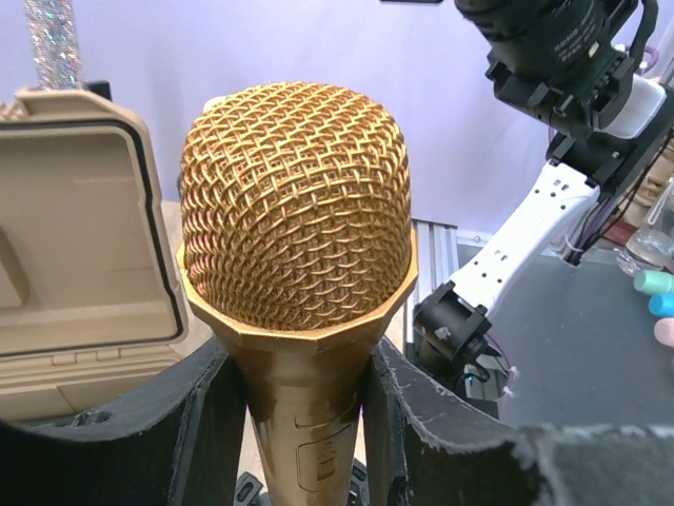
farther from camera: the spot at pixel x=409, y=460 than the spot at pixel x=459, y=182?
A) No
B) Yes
A
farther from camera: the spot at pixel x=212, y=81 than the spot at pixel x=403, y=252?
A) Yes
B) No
A
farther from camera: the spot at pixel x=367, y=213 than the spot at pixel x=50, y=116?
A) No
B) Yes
A
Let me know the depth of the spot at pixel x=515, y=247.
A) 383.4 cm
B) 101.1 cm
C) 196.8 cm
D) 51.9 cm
D
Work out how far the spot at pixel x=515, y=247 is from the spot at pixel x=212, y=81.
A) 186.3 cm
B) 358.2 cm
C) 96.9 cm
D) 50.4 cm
D
